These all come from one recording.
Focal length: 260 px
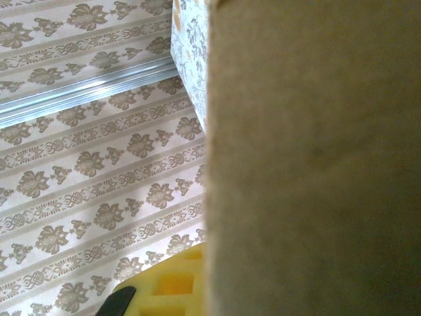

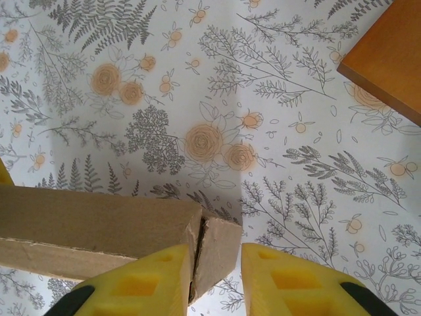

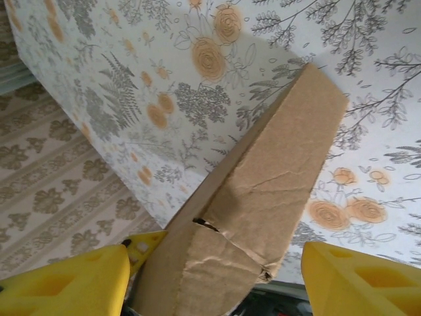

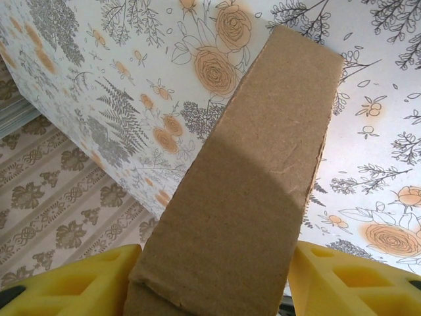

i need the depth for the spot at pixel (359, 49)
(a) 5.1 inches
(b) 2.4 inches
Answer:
(a)
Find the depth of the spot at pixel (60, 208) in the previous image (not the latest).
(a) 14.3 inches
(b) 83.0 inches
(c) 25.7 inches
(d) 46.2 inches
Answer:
(c)
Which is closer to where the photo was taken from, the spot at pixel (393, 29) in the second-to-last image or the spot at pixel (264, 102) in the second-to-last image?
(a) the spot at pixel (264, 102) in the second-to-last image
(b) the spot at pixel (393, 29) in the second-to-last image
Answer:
(b)
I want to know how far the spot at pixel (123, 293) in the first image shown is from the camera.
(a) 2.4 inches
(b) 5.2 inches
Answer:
(a)
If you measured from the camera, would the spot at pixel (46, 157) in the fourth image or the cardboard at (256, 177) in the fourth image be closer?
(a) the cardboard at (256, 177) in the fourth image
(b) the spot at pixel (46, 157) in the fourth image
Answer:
(a)
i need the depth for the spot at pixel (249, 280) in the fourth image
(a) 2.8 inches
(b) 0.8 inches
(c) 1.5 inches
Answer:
(a)
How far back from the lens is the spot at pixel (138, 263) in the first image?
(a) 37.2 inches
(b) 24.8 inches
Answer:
(b)
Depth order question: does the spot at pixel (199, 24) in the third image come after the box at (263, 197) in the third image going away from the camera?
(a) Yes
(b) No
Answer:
(a)
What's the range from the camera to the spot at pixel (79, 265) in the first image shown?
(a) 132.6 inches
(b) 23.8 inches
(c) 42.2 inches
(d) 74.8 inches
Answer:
(b)
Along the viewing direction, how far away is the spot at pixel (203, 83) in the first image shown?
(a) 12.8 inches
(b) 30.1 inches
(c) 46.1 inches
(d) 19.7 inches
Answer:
(d)
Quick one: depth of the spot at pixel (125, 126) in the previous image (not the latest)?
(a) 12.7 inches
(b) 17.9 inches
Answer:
(b)
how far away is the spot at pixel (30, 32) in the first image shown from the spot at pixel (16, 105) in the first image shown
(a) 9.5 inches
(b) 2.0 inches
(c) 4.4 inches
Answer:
(a)
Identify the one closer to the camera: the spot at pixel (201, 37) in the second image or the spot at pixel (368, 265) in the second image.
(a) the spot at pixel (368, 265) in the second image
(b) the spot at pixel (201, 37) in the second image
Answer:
(a)
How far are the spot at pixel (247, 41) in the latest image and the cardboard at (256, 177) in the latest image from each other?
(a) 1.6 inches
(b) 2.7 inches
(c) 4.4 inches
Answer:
(c)
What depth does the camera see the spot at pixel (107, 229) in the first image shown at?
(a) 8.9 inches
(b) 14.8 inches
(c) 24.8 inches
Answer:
(c)
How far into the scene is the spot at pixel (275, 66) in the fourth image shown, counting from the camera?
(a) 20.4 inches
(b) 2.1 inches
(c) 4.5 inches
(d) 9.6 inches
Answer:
(c)
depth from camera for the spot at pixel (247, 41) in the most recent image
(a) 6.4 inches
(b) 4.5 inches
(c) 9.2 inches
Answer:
(a)
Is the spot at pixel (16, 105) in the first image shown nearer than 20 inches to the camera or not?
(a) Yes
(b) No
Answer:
(b)
